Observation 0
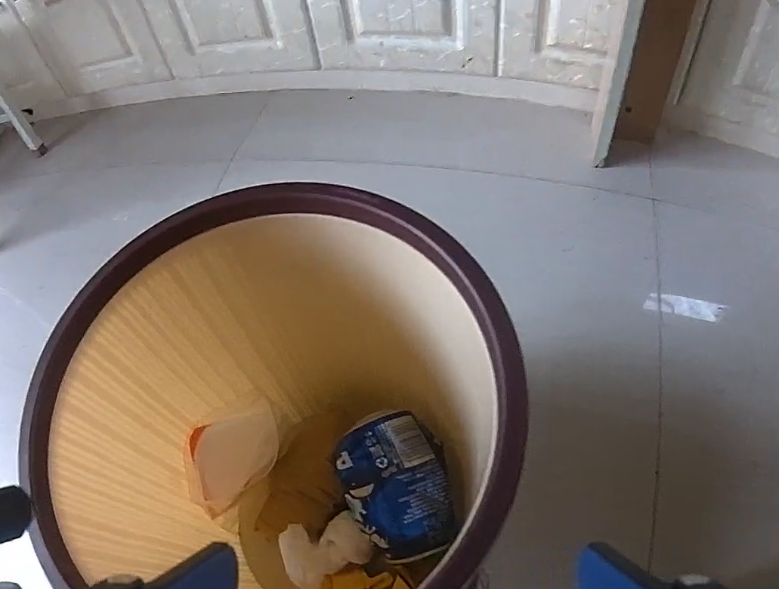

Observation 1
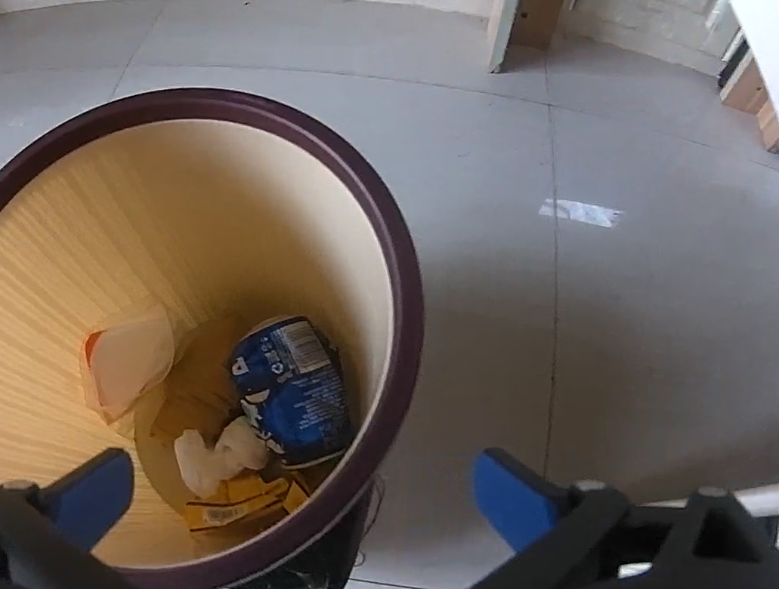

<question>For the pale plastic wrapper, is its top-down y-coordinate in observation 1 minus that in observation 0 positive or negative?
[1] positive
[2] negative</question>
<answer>[2] negative</answer>
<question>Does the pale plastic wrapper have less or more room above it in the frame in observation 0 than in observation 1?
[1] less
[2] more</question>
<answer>[2] more</answer>
